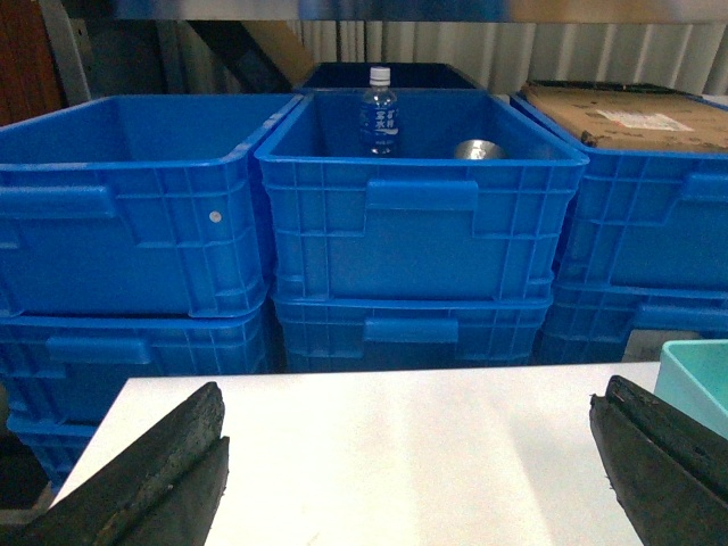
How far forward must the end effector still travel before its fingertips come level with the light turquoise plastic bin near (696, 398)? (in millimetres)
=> 158 millimetres.
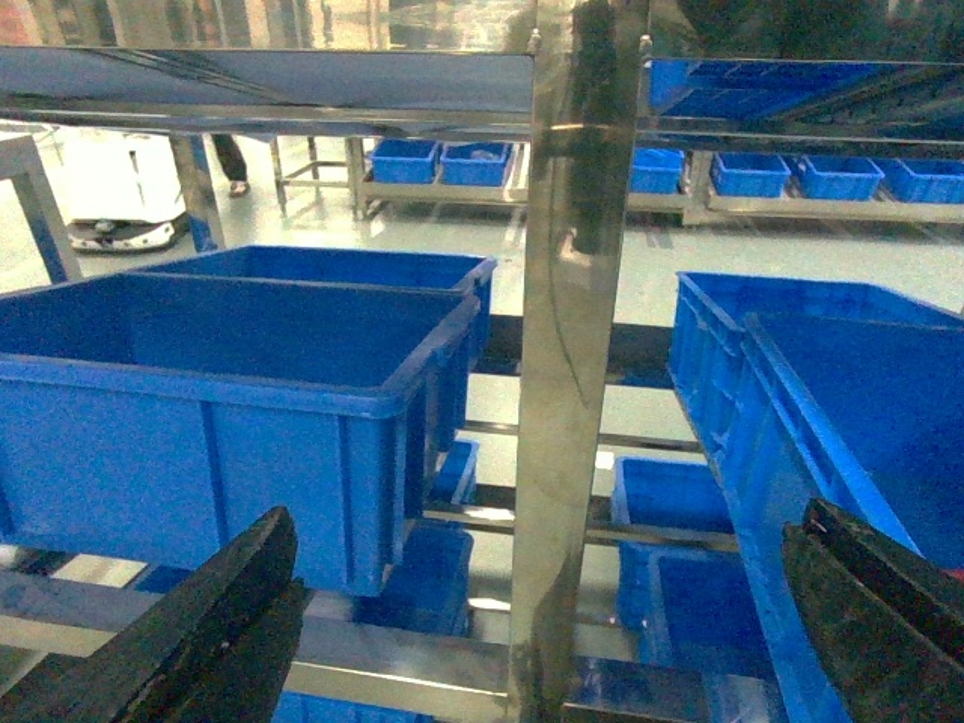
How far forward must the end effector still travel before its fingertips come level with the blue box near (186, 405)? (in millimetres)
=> 275 millimetres.
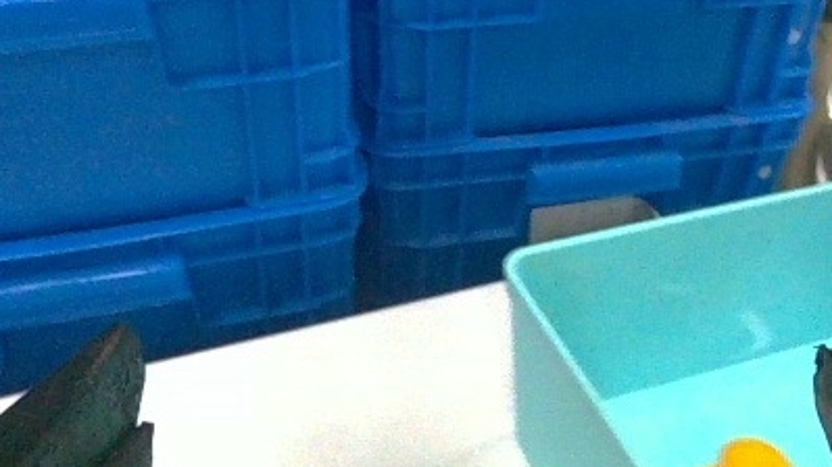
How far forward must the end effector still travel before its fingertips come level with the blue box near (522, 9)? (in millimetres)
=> 387 millimetres.
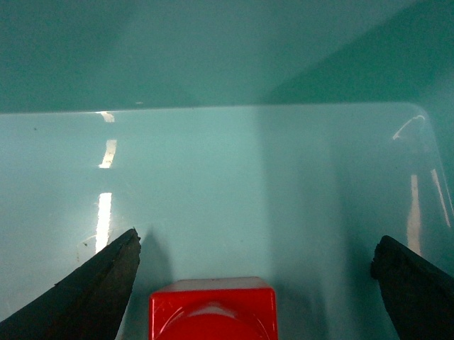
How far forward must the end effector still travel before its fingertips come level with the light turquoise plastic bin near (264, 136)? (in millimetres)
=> 36 millimetres.
